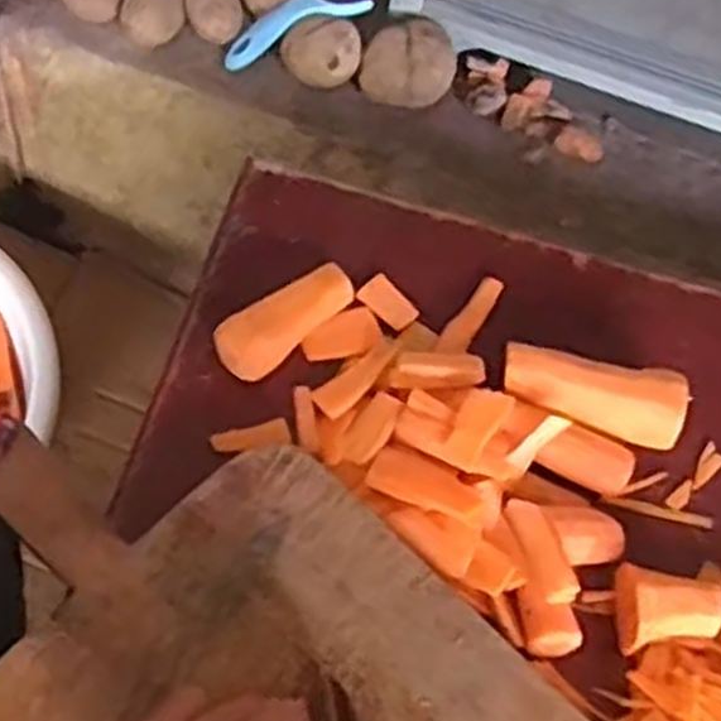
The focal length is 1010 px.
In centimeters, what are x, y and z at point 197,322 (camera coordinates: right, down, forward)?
(-9.6, -2.2, 58.5)

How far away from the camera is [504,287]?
2.015 ft

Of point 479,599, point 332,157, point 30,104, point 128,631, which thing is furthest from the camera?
point 30,104

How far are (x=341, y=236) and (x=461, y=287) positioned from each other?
0.079m

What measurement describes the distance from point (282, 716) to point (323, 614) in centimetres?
7.9

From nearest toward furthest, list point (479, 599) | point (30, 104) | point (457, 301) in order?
1. point (479, 599)
2. point (457, 301)
3. point (30, 104)

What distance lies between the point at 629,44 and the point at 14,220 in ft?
2.028

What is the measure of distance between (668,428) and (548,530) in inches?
3.53

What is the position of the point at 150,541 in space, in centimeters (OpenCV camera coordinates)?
(-10.5, 9.0, 49.8)

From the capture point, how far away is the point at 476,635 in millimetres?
506

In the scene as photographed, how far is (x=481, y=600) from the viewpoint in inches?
20.73

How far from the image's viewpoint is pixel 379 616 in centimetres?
50.0

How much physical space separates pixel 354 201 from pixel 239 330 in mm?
126

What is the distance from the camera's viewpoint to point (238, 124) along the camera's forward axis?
803 millimetres

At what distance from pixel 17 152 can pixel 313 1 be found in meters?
0.346

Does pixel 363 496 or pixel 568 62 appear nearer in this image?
pixel 363 496

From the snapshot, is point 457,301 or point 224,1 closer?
point 457,301

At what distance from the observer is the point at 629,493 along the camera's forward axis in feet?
1.895

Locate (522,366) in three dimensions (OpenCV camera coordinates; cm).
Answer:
(8.8, 0.3, 56.6)

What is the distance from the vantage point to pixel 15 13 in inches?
31.76

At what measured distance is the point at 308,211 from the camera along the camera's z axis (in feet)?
2.048

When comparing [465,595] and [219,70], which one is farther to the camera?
[219,70]

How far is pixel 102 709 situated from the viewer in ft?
1.511
